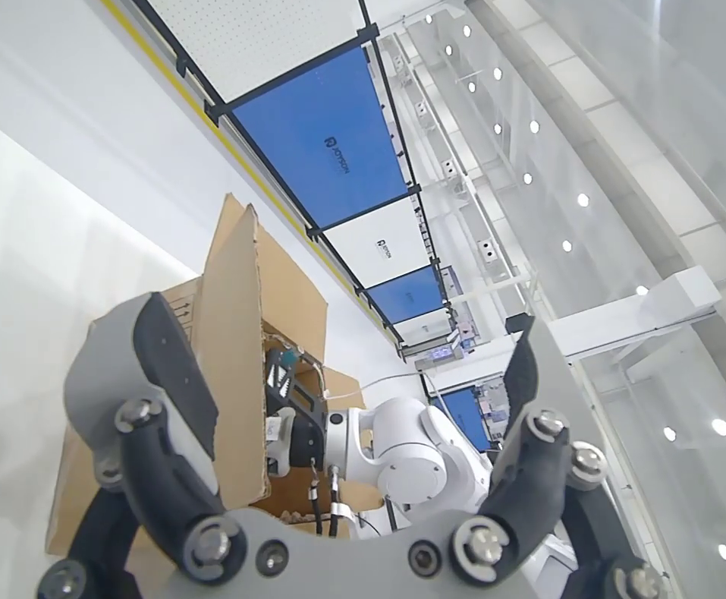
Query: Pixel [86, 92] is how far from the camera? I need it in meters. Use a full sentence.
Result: From the look of it, pixel [86, 92] is 1.34 m from the camera.
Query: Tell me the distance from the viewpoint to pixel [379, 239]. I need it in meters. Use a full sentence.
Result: From the lens, pixel [379, 239] is about 3.70 m away.
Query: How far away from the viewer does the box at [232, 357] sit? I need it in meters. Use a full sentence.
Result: The photo places the box at [232, 357] at a depth of 0.28 m.
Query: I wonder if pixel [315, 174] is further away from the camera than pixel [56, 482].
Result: Yes
